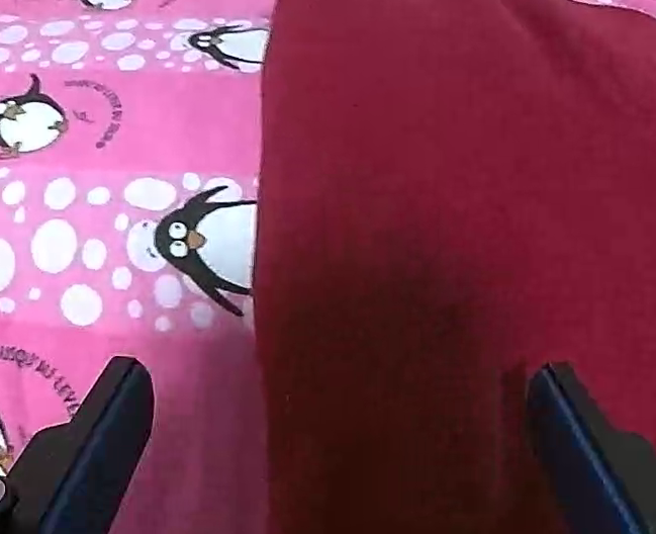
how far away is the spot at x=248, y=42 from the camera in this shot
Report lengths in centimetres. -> 30.1 cm
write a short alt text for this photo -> a dark red cloth lying on pink fabric printed with cartoon penguins, between two dark gripper fingers.
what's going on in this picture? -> a gripper with two dark fingers is over a plain red piece of fabric that covers part of a pink penguin-patterned cloth.
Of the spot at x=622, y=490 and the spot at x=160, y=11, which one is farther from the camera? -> The spot at x=160, y=11
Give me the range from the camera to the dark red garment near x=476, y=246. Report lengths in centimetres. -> 15.1 cm
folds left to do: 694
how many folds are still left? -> there are 694 folds left to do.
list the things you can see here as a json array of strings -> ["dark red cloth", "pink fabric with penguin print", "two gripper fingers"]
